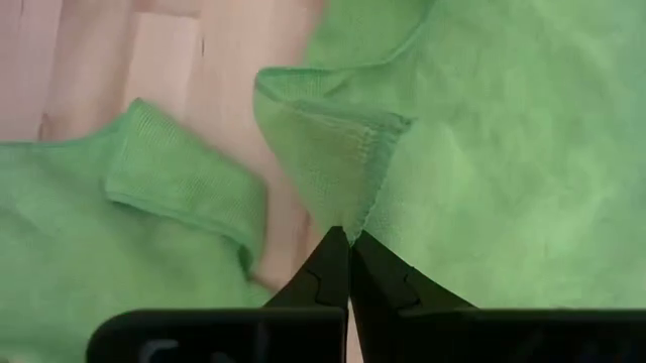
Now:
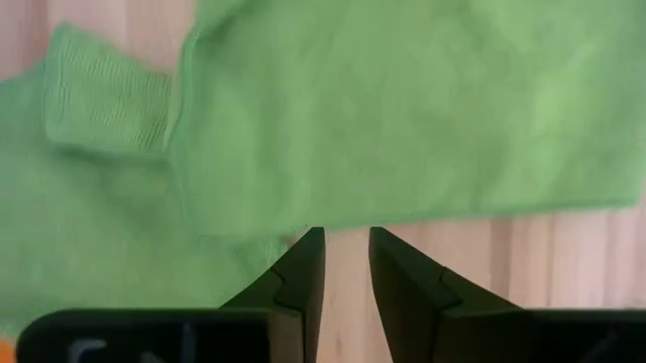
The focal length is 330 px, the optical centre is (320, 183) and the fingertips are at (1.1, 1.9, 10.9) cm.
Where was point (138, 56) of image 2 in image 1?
[194, 132]
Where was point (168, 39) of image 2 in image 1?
[219, 121]
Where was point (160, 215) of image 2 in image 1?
[188, 266]
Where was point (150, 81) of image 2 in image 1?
[203, 154]
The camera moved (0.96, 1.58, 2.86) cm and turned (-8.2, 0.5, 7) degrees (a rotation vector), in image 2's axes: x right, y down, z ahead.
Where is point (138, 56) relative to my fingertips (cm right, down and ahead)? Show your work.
Match in image 1: (194, 132)
Lens distortion: small
Corrected for the turn = (194, 132) rotated by (8.2, -0.5, -7) degrees = (178, 99)
Shift in y = 99 - 56 = 43 px
Pixels from centre = 99 - 183 = -84 px
Depth = (focal length × move down - pixels from centre × move ahead) / shift = (330 × 1.58 - (-84) × 2.86) / 43 = (521.4 - (-240.24)) / 43 = 761.64 / 43 = 17.7 cm
Right of the camera ≈ -9.9 cm
Down from the camera ≈ -6.9 cm
From the fingertips = (right, down, depth) - fingertips = (-9.9, -6.9, 17.7) - (1.1, 1.9, 10.9) = (-11.0, -8.8, 6.8) cm
Would closing now pinch that exact spot? no
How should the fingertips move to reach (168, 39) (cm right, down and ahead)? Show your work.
Match in image 1: (219, 121)
Lens distortion: small
Corrected for the turn = (219, 121) rotated by (8.2, -0.5, -7) degrees = (202, 84)
Shift in y = 84 - 39 = 45 px
Pixels from centre = 84 - 183 = -99 px
Depth = (focal length × move down - pixels from centre × move ahead) / shift = (330 × 1.58 - (-99) × 2.86) / 45 = (521.4 - (-283.14)) / 45 = 804.54 / 45 = 17.9 cm
Right of the camera ≈ -8.4 cm
Down from the camera ≈ -7.9 cm
From the fingertips = (right, down, depth) - fingertips = (-8.4, -7.9, 17.9) - (1.1, 1.9, 10.9) = (-9.5, -9.8, 7.0) cm
Would closing now pinch that exact spot? no
